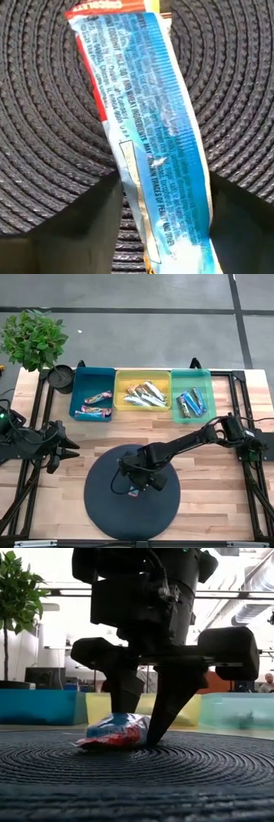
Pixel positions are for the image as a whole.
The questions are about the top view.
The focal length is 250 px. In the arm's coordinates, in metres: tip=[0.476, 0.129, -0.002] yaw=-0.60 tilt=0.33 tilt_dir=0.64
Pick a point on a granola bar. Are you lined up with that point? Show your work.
Granola bar: pixel (151, 144)
Where the gripper would land: (160, 179)
Error right in the image ≈ -0.008 m
Error up in the image ≈ 0.017 m
Image right, in the arm's axes = (cos(yaw), sin(yaw)) = (cos(-0.60), sin(-0.60)) = (0.825, -0.565)
Image up, in the arm's axes = (-sin(yaw), cos(yaw)) = (0.565, 0.825)
Move = error right × image right + error up × image up = -0.008 × (0.825, -0.565) + 0.017 × (0.565, 0.825) = (0.003, 0.019) m
New position = tip + move = (0.476, 0.129) + (0.003, 0.019) = (0.479, 0.148) m
Distance to move = √(0.003² + 0.019²) = 0.019 m
Lined up (within 0.02 m)? 0.019 < 0.02, so yes
